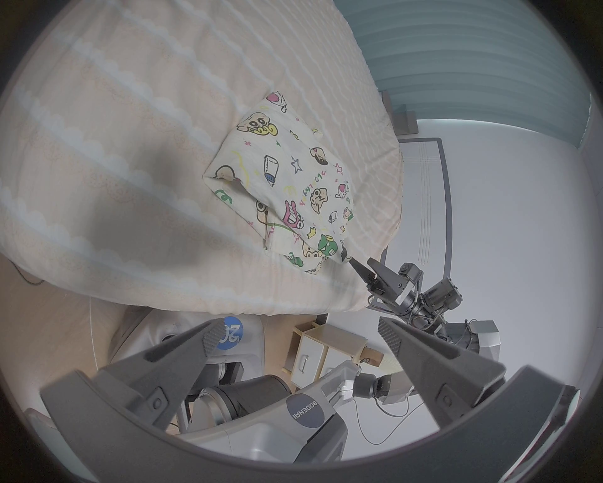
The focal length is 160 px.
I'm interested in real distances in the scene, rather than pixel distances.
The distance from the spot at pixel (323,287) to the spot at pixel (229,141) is 0.367 m.
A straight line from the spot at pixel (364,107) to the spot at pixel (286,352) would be 1.515 m long.
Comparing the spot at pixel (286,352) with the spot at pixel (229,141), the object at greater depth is the spot at pixel (286,352).
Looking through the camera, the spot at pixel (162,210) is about 0.128 m away.
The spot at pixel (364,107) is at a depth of 0.578 m.
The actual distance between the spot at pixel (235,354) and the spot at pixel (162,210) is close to 0.498 m.
